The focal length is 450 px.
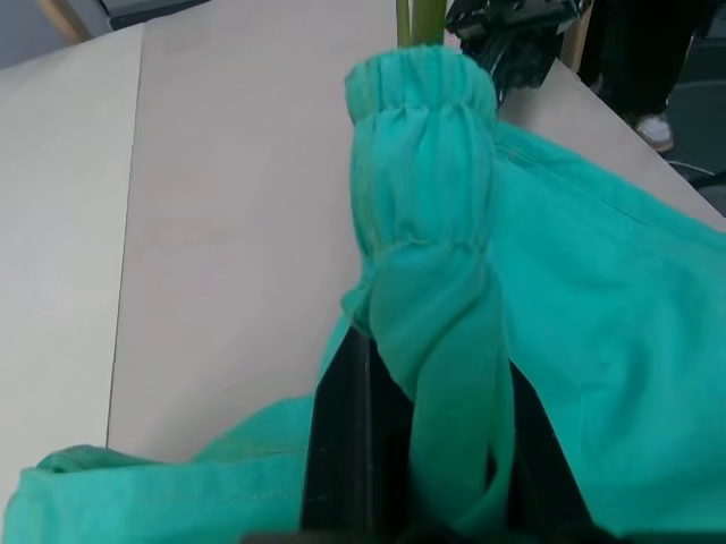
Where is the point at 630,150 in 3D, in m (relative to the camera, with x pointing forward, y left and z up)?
(0.296, -0.179, 0.082)

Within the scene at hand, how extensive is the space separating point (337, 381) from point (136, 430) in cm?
23.4

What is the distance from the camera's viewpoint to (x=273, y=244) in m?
0.31

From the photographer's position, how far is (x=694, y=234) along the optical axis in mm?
220

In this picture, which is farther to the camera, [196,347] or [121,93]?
[121,93]

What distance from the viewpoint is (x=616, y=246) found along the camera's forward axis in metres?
0.22

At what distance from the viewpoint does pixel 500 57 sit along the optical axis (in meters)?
0.28

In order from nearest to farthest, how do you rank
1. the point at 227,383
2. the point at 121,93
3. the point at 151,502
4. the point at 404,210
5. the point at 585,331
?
the point at 404,210
the point at 151,502
the point at 585,331
the point at 227,383
the point at 121,93

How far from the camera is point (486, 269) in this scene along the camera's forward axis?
0.06 m

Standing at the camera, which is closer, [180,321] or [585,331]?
[585,331]

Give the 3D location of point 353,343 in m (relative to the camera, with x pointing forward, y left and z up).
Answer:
(0.073, 0.001, -0.012)

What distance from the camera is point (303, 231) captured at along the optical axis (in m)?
0.31

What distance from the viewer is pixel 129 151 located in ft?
1.36

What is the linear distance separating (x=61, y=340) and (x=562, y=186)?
0.33m

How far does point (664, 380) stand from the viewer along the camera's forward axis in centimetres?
18.3

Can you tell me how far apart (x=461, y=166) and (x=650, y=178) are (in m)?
0.28

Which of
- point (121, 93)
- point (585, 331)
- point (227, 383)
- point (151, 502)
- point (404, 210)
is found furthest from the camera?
point (121, 93)

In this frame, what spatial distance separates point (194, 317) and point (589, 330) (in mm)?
228

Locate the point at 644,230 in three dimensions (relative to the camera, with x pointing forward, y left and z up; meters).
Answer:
(0.227, -0.145, 0.021)

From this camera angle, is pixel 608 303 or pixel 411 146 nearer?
pixel 411 146

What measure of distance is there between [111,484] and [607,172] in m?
0.27

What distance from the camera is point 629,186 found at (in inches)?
9.42
